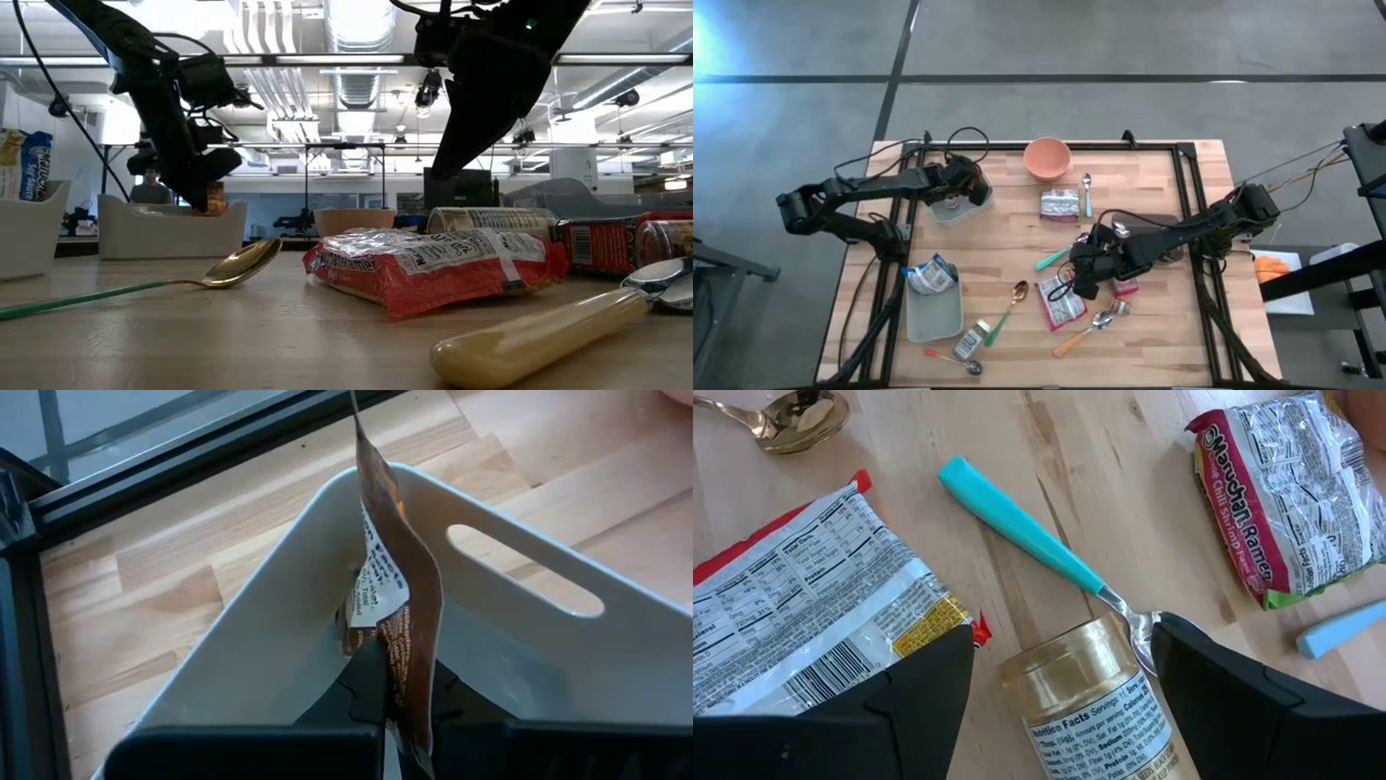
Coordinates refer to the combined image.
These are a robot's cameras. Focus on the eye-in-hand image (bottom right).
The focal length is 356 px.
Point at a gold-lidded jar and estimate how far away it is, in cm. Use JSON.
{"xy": [1093, 699], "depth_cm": 13.4}
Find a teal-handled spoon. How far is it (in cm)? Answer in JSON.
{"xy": [1037, 537], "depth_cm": 19.5}
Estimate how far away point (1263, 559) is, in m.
0.206
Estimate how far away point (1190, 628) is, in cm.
19.7
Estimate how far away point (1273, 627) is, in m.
0.219
